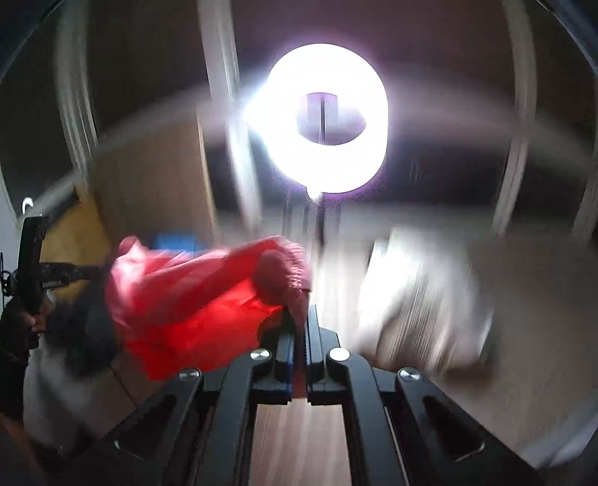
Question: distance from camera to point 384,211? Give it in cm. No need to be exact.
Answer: Somewhere near 70 cm.

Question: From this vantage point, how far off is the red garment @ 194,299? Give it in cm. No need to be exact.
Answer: It's roughly 14 cm from the lens.

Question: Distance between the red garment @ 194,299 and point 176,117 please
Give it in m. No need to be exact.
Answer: I'd say 0.59 m.

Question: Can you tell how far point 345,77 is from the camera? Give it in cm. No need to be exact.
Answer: Approximately 33 cm.

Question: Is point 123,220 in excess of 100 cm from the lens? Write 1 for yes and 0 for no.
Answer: 0

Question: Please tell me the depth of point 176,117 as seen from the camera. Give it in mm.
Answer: Looks like 489 mm.

